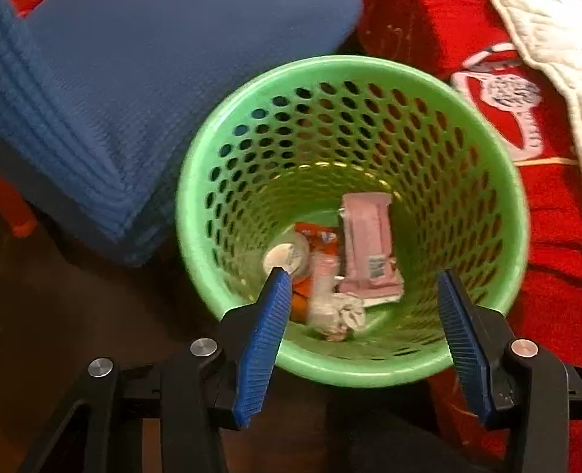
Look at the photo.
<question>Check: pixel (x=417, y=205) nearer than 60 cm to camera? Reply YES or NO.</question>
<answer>YES</answer>
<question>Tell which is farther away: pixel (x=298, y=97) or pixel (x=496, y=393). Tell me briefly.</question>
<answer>My answer is pixel (x=298, y=97).</answer>
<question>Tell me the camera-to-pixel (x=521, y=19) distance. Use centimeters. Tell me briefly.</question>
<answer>Pixel (x=521, y=19) sits about 31.2 cm away.</answer>
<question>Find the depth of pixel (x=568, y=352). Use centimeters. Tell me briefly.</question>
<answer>The camera is 19.6 cm from pixel (x=568, y=352).</answer>
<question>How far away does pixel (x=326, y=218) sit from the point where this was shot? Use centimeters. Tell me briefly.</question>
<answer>Around 49.8 cm.</answer>
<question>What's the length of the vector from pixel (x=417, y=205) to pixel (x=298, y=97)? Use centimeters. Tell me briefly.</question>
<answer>Around 19.0 cm, point to point.</answer>
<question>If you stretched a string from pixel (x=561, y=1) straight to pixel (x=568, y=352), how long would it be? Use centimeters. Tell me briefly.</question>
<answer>Just about 44.0 cm.</answer>
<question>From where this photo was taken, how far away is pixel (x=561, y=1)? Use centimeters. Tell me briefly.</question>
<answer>Looks like 30.3 cm.</answer>
